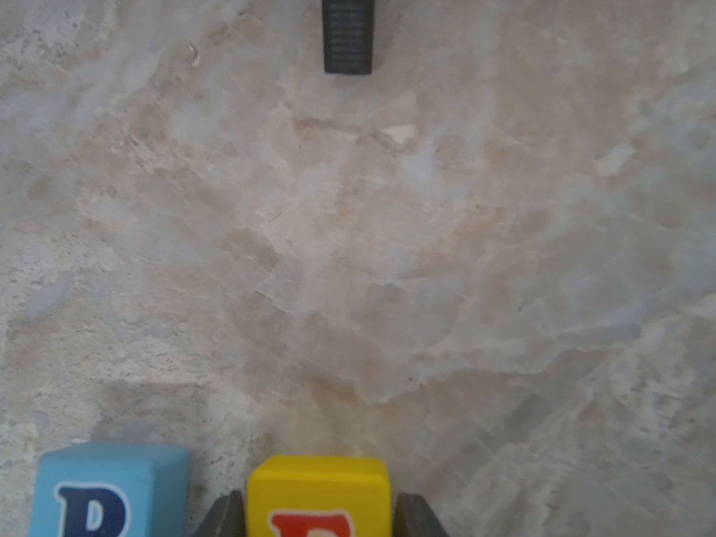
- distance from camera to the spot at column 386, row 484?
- roughly 8.4 centimeters
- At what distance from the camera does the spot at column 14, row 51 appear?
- roughly 13.2 centimeters
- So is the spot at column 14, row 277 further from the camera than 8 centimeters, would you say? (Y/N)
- Y
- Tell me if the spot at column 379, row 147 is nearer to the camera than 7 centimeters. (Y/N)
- N
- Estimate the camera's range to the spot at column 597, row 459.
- roughly 10.3 centimeters
